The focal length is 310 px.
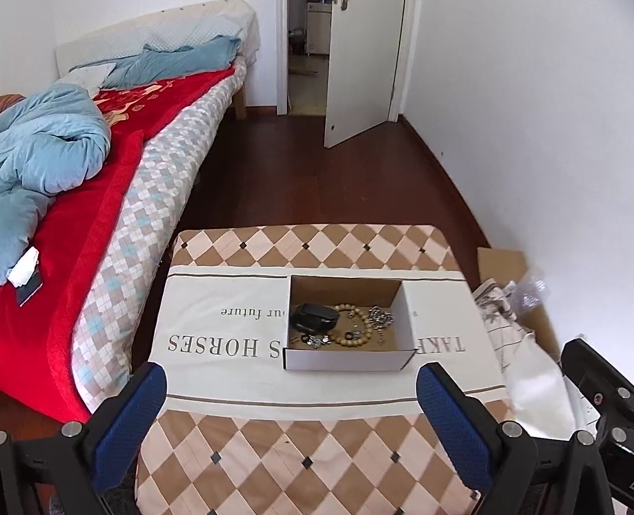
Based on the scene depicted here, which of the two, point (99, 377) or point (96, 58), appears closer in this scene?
point (99, 377)

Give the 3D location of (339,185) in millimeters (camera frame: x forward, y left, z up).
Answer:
(1541, -120, 370)

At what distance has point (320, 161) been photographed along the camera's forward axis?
5.588 ft

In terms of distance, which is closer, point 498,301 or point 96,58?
point 498,301

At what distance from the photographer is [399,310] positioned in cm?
46.5

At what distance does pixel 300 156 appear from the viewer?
5.667 feet

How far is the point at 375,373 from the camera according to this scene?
1.409ft

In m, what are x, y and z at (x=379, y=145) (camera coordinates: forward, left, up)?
(1.914, -0.425, 0.744)

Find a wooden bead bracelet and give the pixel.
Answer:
(349, 331)

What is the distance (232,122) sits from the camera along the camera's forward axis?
6.744 ft

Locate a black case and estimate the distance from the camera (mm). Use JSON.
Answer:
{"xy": [313, 315], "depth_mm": 434}

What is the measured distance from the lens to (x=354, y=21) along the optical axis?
130.2cm

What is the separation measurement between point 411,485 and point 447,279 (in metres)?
0.386

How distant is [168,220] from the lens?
0.655m

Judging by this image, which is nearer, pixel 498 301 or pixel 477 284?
pixel 498 301

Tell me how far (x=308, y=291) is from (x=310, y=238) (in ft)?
0.527

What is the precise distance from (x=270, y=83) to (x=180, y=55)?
716 millimetres

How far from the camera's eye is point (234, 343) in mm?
443

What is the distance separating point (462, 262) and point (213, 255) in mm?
1088
